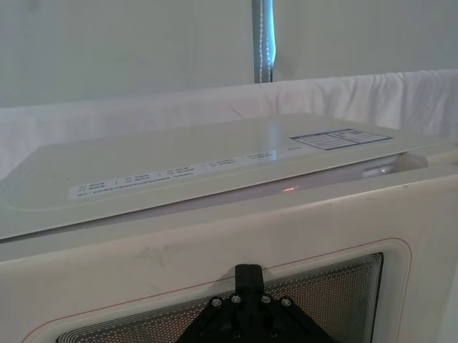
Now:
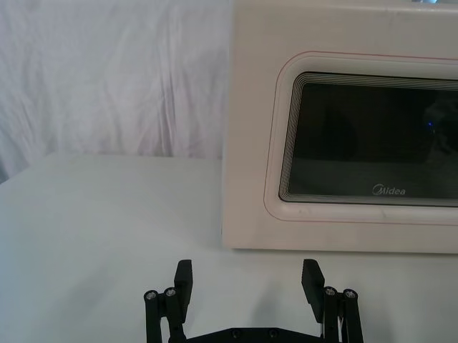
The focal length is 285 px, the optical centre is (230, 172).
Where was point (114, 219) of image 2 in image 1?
out of view
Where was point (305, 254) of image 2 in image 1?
out of view
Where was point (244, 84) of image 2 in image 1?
out of view
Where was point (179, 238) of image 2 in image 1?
out of view
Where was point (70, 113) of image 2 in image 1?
out of view
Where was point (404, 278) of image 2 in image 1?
out of view
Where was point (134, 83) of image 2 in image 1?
out of view
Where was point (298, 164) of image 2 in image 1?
out of view
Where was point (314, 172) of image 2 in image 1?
out of view
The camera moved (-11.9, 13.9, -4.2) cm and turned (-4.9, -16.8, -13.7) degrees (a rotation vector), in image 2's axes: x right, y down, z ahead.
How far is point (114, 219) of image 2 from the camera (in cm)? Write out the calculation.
In image 1: out of view, so can't triangulate
Depth ≈ 38.1 cm
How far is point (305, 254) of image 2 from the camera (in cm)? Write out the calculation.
In image 1: out of view, so can't triangulate
Depth ≈ 32.2 cm
